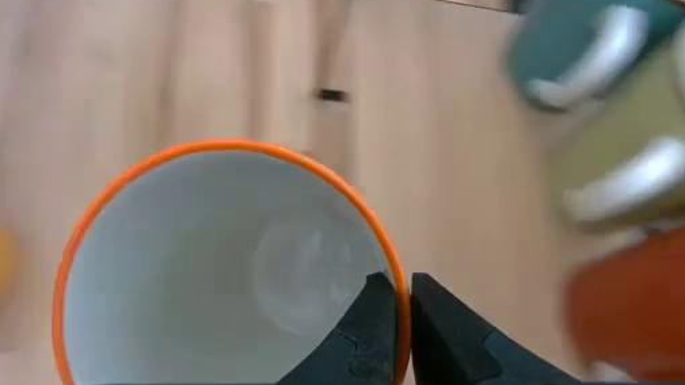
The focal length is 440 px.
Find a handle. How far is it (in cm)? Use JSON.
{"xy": [620, 31], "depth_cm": 22.9}
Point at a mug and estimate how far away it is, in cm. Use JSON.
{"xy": [228, 244], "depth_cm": 13.9}
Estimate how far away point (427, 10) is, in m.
0.33
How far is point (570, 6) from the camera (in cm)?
25.6
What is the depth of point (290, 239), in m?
0.14
